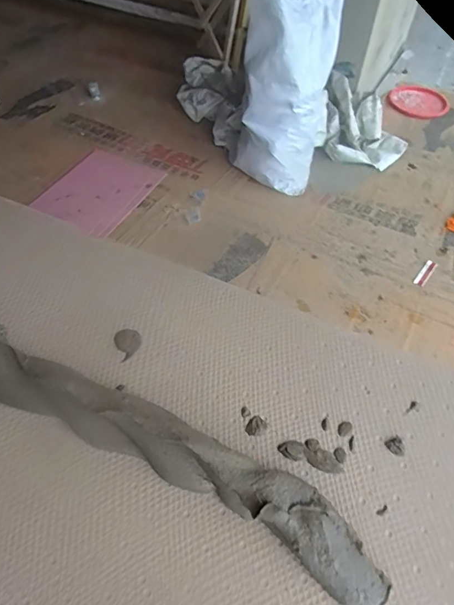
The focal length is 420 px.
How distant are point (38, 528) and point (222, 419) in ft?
1.112

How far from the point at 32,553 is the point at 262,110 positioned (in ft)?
5.109

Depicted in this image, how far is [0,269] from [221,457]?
751mm

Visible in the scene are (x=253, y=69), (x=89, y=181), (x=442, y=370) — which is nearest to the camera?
(x=442, y=370)

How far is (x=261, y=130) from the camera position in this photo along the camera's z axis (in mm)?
1672

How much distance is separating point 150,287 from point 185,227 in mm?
754

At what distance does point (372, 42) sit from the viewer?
2031mm

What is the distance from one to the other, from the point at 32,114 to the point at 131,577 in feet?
7.853

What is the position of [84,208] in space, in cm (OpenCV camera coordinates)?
(-60.5, -39.6, 177.3)

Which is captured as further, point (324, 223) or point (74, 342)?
point (324, 223)

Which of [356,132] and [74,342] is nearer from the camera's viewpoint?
[74,342]

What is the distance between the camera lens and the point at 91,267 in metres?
1.027

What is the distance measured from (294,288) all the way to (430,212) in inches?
30.62

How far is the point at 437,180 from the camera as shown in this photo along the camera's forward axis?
1950mm

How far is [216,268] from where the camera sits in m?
1.535

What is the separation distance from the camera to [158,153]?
6.598 feet

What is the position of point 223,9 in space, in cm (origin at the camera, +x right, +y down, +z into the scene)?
(-1.6, -156.5, 224.8)

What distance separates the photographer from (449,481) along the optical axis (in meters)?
0.703

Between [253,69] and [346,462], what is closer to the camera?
[346,462]

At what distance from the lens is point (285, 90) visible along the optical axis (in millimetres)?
1552

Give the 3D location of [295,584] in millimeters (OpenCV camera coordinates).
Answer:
(101, 416, 614)

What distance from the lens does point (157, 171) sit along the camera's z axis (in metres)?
1.911

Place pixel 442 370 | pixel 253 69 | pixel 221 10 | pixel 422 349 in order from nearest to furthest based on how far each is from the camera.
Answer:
1. pixel 442 370
2. pixel 422 349
3. pixel 253 69
4. pixel 221 10
